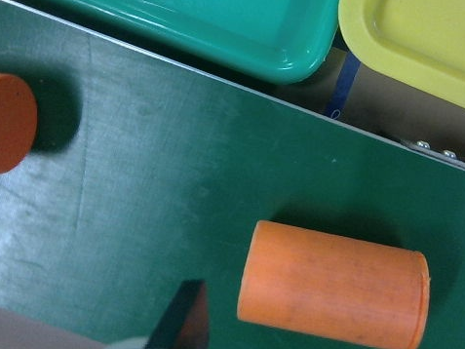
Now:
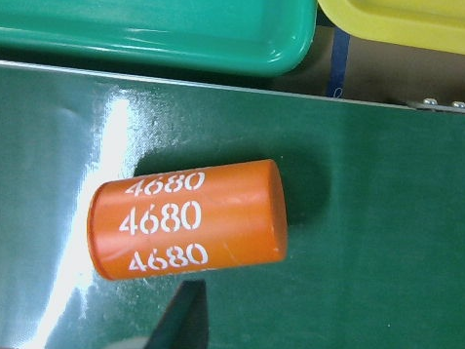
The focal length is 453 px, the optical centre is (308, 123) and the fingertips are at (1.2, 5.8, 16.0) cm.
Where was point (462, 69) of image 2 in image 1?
[458, 121]
